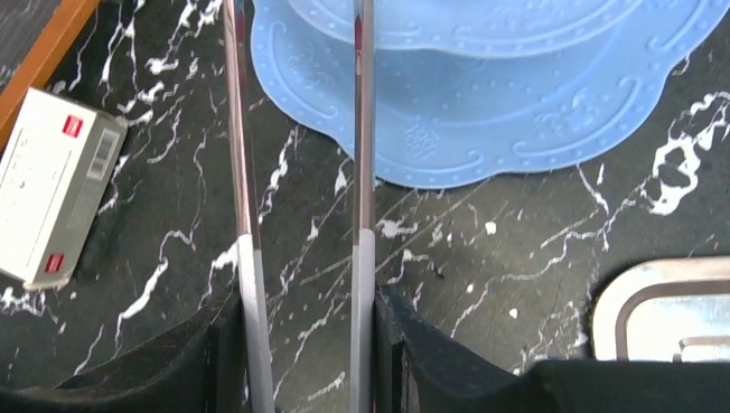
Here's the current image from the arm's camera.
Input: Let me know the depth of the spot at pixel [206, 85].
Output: 312 mm
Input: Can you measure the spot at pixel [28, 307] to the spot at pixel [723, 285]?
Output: 419 mm
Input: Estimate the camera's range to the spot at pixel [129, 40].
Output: 325 mm
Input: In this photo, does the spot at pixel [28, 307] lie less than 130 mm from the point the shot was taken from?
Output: No
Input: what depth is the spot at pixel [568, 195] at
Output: 273 mm
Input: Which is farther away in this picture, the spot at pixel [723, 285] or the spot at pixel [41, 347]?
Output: The spot at pixel [41, 347]
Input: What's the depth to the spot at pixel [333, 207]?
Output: 291 mm
